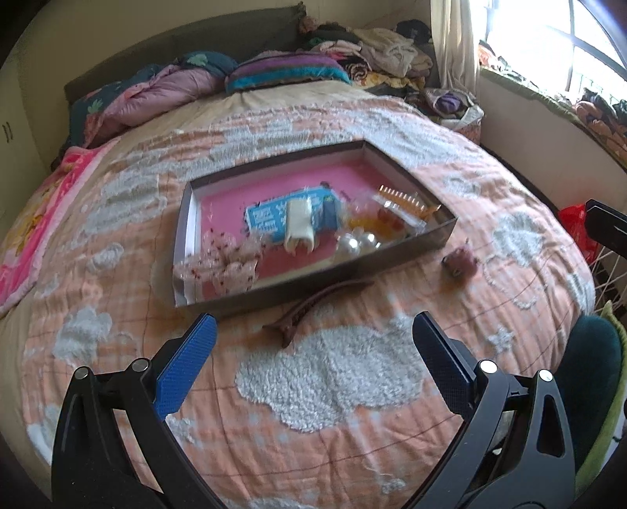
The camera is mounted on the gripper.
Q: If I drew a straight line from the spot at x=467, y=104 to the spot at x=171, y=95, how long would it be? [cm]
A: approx 172.2 cm
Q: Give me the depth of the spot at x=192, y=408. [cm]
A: 15.6 cm, roughly.
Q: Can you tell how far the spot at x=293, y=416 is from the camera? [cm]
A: The depth is 15.8 cm.
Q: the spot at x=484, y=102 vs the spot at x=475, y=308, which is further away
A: Farther: the spot at x=484, y=102
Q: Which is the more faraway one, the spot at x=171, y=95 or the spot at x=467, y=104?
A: It would be the spot at x=467, y=104.
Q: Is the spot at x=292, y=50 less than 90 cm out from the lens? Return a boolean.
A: false
